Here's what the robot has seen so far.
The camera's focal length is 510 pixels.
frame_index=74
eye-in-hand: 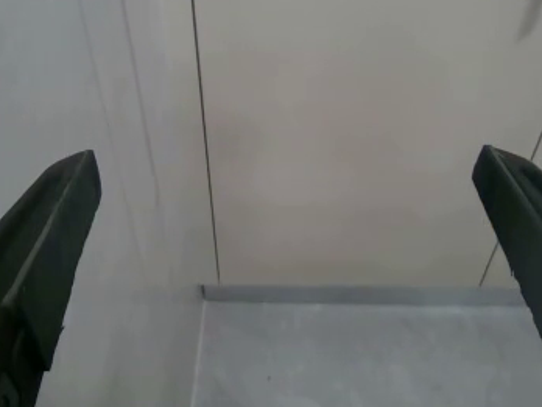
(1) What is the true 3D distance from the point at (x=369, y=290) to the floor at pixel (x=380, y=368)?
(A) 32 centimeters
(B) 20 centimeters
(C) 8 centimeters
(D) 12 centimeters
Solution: D
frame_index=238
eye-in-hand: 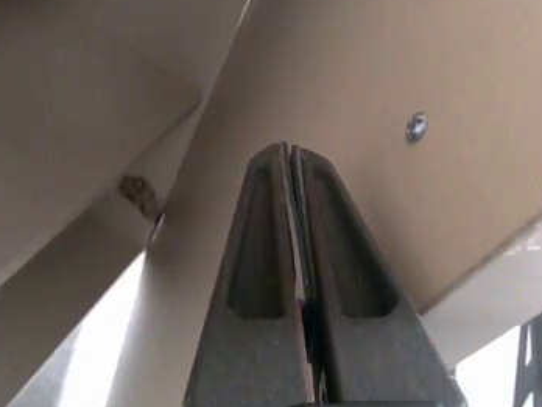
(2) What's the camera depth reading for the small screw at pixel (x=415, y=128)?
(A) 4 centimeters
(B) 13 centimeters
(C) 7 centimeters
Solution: B
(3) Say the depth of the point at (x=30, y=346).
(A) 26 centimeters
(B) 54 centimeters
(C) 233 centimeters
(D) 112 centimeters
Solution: B
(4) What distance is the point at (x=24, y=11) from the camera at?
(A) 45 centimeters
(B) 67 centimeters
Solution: A
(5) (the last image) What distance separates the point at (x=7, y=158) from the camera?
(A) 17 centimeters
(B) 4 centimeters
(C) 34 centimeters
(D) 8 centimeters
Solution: C
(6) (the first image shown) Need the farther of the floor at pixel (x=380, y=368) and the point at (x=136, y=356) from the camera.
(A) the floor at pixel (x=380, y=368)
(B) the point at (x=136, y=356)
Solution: A
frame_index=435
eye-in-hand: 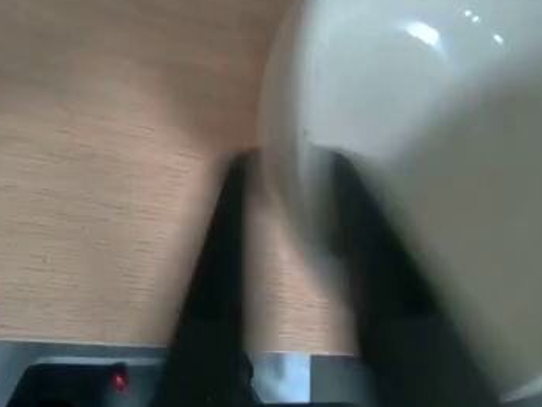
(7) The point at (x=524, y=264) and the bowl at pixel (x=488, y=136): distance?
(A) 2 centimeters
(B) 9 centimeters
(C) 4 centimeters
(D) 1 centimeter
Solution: C
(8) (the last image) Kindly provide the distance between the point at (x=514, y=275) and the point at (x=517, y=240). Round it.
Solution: 1 centimeter.
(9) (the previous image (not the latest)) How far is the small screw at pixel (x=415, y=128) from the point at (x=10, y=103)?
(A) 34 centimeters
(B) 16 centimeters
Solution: A
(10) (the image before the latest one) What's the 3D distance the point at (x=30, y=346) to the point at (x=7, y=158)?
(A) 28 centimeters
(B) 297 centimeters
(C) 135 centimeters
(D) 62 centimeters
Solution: A
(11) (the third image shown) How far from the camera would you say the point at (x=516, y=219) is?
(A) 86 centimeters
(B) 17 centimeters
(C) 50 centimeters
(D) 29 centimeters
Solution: B
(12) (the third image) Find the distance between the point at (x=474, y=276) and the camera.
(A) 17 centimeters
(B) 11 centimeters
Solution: A
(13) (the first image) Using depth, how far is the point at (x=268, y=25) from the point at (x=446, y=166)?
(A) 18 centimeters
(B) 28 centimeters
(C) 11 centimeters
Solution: B
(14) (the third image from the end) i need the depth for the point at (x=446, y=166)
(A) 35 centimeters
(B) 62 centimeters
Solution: B
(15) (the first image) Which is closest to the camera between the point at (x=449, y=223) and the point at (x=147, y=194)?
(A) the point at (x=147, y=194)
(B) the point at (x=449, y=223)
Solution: A
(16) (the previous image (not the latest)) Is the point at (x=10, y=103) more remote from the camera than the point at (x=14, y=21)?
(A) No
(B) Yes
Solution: A
